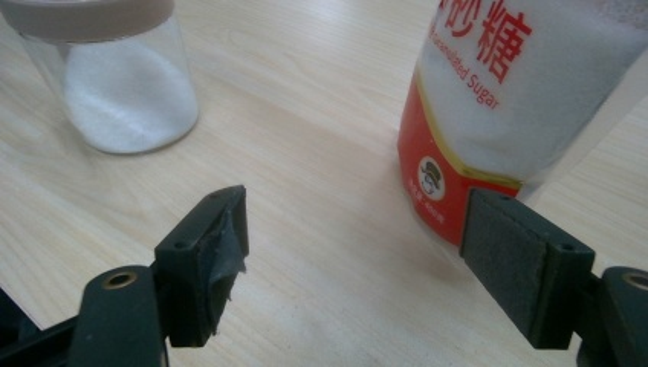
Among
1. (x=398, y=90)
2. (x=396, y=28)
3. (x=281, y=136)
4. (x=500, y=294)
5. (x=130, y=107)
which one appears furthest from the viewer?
(x=396, y=28)

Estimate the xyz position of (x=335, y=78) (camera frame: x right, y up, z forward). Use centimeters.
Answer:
(1.1, 9.1, 29.1)

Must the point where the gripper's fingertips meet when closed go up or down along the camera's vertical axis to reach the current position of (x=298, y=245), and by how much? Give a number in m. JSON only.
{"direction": "down", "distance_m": 0.027}

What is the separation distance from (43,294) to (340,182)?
16.0 centimetres

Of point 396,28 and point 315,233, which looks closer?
point 315,233

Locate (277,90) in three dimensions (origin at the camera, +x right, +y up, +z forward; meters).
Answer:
(-0.038, 0.076, 0.273)

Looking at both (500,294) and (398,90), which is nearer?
(500,294)

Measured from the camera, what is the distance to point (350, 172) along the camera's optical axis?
0.712ft

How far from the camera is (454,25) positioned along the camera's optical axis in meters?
0.138

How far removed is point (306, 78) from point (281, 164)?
0.106 metres

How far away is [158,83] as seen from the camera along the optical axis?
190 mm

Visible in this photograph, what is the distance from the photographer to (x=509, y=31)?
0.110 m

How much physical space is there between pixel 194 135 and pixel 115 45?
78 millimetres

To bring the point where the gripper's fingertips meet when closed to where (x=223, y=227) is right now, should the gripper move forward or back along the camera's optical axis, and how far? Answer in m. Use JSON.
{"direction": "back", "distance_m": 0.032}

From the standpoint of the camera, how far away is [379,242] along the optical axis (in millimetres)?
183

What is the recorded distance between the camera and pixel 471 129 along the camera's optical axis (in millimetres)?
134

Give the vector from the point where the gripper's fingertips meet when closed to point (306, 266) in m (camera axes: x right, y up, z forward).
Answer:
(-0.017, -0.036, 0.058)

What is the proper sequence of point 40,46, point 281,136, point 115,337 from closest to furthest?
point 115,337 → point 40,46 → point 281,136

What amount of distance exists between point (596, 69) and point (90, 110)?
22.8 cm

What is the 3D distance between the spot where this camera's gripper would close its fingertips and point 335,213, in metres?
0.083

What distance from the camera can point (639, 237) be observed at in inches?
7.82

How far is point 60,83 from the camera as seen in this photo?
0.571ft

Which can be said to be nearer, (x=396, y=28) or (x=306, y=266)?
(x=306, y=266)

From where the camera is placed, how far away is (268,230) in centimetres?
18.3

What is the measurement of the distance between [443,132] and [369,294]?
85 millimetres

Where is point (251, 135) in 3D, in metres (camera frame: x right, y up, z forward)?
(-0.051, 0.034, 0.234)

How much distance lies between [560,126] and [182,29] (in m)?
0.344
